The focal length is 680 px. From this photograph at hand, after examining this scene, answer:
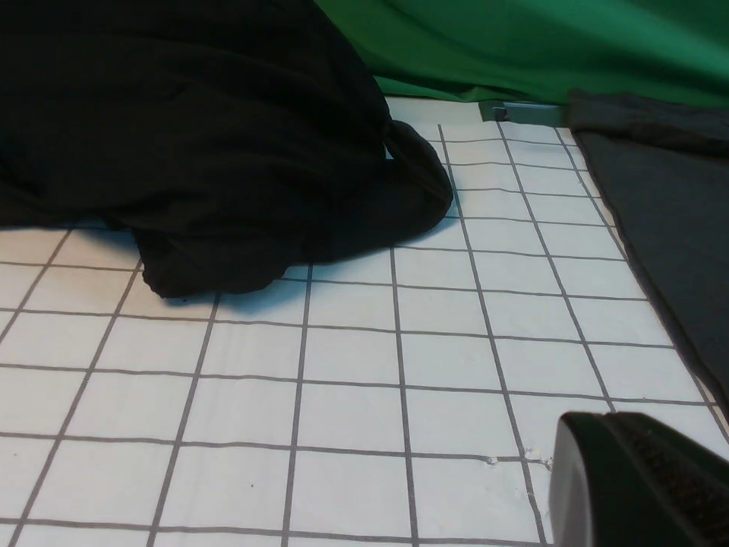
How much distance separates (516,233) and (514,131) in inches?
6.75

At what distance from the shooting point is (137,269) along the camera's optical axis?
1.279 ft

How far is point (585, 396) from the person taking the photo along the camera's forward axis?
32.8 cm

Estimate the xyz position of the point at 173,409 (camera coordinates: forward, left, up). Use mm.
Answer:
(302, 85, -60)

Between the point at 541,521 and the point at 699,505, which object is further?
the point at 541,521

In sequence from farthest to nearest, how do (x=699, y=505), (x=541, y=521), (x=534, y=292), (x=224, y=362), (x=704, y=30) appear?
(x=704, y=30), (x=534, y=292), (x=224, y=362), (x=541, y=521), (x=699, y=505)

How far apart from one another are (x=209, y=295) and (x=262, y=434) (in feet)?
0.344

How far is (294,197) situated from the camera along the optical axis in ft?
1.216

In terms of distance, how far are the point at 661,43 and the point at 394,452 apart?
47.0 centimetres

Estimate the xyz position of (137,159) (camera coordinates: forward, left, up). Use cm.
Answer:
(35.9, 11.9, 6.0)

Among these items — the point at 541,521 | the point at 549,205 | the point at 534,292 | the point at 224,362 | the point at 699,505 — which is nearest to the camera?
the point at 699,505

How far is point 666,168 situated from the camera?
525 millimetres

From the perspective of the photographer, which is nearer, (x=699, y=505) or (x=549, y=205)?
(x=699, y=505)

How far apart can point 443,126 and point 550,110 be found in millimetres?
100

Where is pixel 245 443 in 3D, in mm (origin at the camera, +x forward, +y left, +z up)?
(289, 50, -72)

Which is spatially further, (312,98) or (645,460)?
(312,98)

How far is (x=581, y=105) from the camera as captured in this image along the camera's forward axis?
1.886 feet

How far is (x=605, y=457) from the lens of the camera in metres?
0.099

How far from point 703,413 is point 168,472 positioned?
0.243m

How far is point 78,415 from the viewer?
0.295 metres

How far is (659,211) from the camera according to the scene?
0.474 metres

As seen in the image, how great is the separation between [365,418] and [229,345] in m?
0.081

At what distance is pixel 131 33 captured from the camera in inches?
14.96
